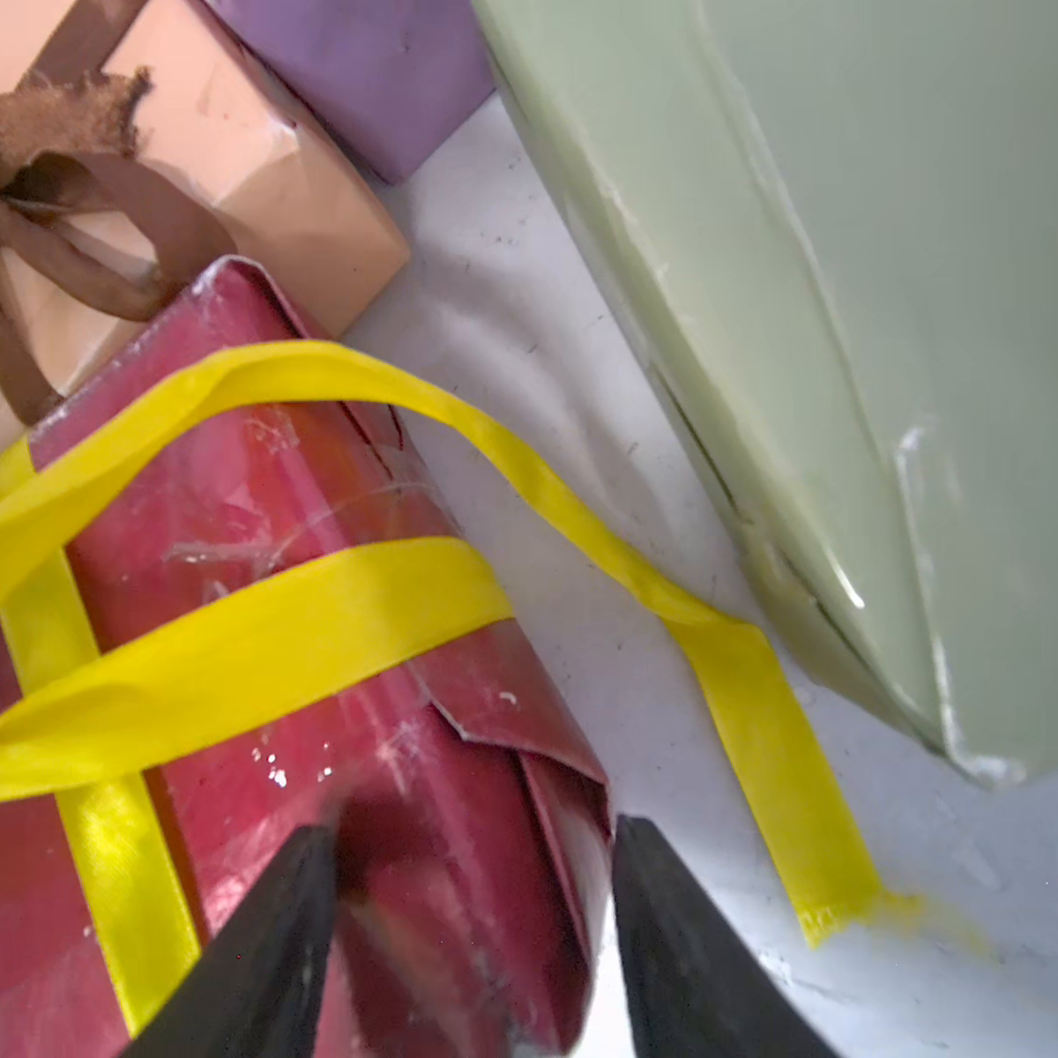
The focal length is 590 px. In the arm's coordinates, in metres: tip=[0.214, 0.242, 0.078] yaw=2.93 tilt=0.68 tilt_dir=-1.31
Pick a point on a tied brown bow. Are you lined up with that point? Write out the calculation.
Tied brown bow: pixel (50, 163)
Where the gripper would land if it went straight down: (470, 856)
Error right in the image ≈ -0.099 m
Error up in the image ≈ 0.128 m
Image right, in the arm's axes = (cos(yaw), sin(yaw)) = (cos(2.93), sin(2.93)) = (-0.978, 0.210)
Image up, in the arm's axes = (-sin(yaw), cos(yaw)) = (-0.210, -0.978)
Move = error right · image right + error up · image up = -0.099 · (-0.978, 0.210) + 0.128 · (-0.210, -0.978) = (0.070, -0.146) m
New position = tip + move = (0.214, 0.242) + (0.070, -0.146) = (0.284, 0.096) m
Distance to move = √(0.070² + (-0.146)²) = 0.162 m
Lined up (within 0.02 m)? 0.162 ≥ 0.02, so no
